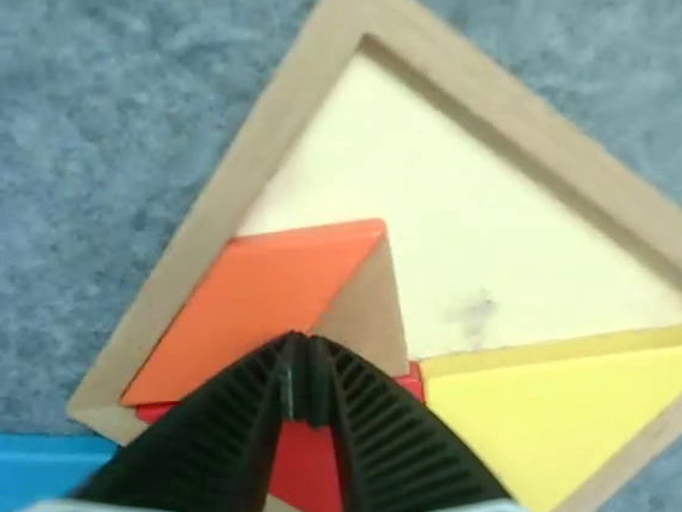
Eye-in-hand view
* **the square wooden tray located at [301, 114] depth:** 104 mm
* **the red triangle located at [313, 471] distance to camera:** 131 mm
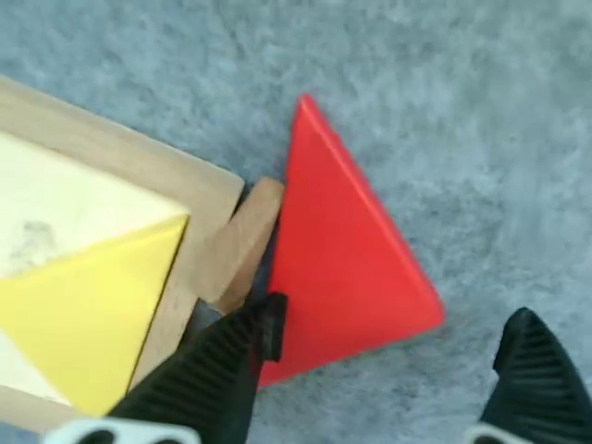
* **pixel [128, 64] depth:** 86 mm
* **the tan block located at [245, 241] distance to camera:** 101 mm
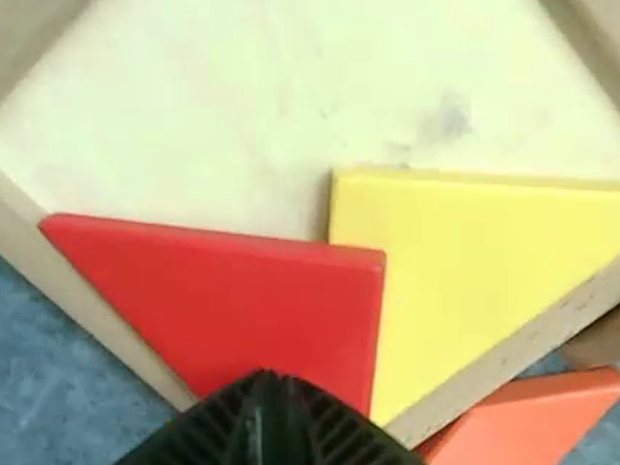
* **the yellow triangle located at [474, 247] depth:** 125 mm
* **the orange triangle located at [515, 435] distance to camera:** 138 mm
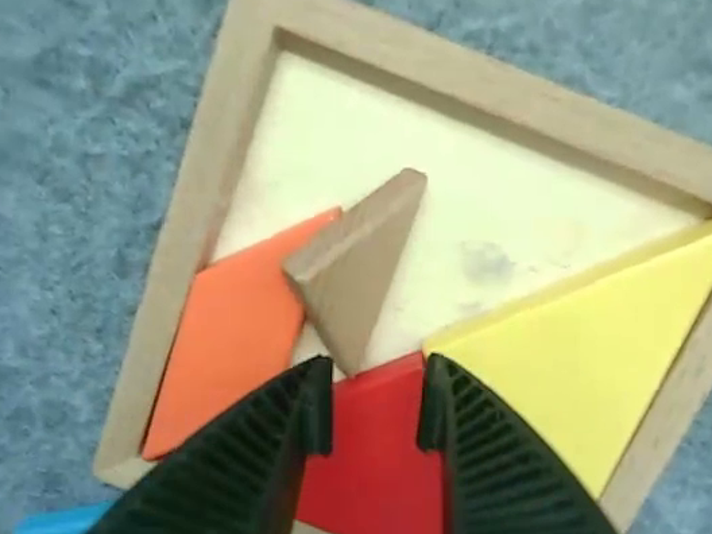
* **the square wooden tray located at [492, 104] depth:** 116 mm
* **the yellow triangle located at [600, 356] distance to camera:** 126 mm
